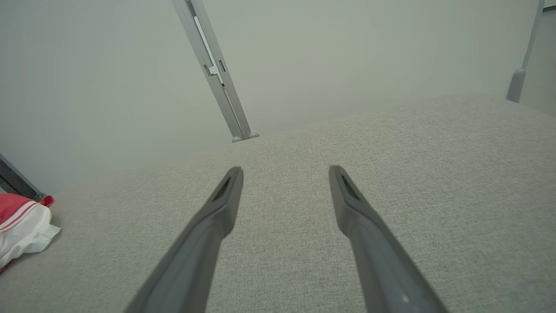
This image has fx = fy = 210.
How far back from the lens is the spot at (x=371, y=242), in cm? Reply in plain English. The depth of the spot at (x=371, y=242) is 6.9 cm.
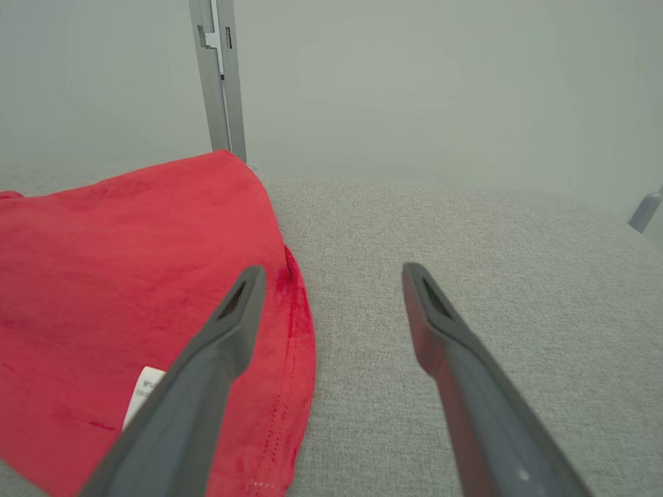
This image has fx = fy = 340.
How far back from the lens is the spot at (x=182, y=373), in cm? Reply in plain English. The depth of the spot at (x=182, y=373) is 6.7 cm.
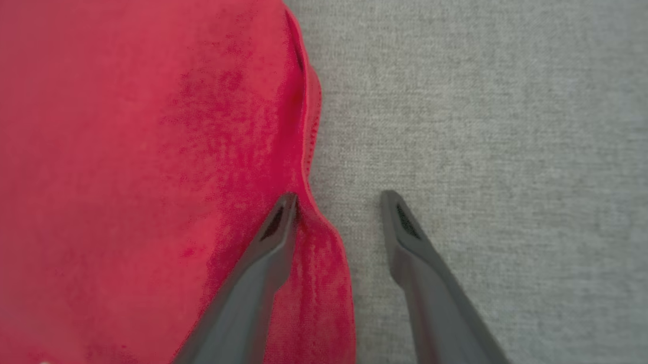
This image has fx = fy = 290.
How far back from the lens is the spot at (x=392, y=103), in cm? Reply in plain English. The depth of the spot at (x=392, y=103) is 10.2 cm.
